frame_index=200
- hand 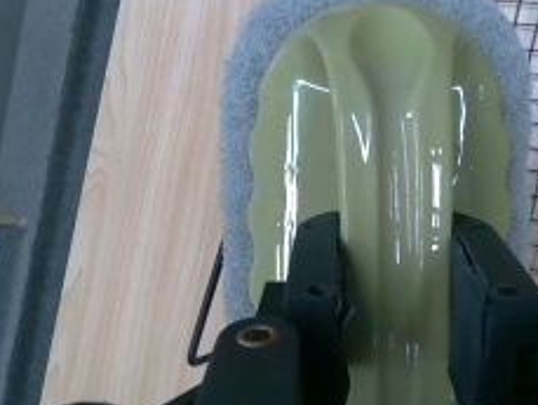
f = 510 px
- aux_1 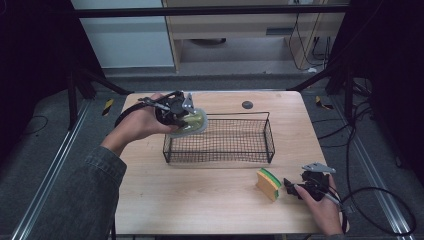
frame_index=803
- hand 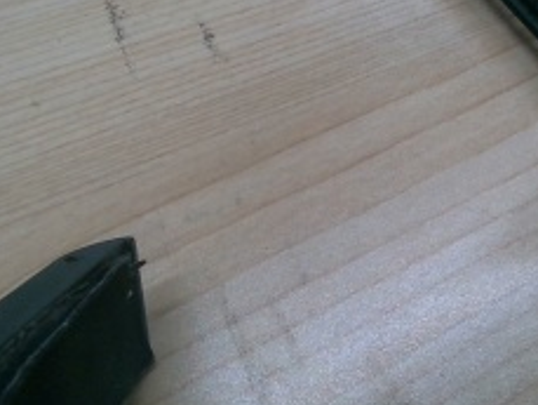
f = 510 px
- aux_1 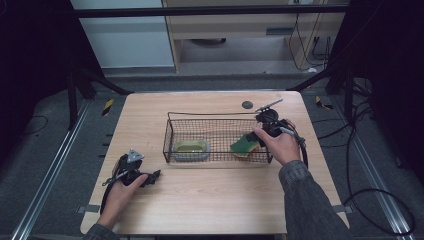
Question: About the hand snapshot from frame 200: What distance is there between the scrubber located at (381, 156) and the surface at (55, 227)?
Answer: 147cm

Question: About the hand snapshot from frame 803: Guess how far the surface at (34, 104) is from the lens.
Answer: 13cm

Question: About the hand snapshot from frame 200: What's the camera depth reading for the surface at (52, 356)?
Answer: 46cm

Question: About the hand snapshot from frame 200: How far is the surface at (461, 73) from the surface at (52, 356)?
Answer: 45cm

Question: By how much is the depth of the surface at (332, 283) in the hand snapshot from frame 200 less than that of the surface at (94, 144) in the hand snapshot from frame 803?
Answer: 5cm

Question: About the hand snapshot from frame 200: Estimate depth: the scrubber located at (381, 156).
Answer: 9cm

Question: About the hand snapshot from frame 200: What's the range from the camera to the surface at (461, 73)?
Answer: 10cm

